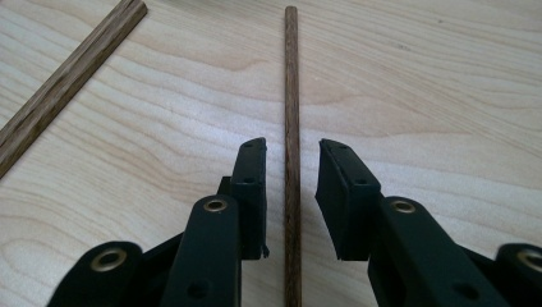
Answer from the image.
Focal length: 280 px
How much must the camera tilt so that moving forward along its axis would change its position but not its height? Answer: 67 degrees.
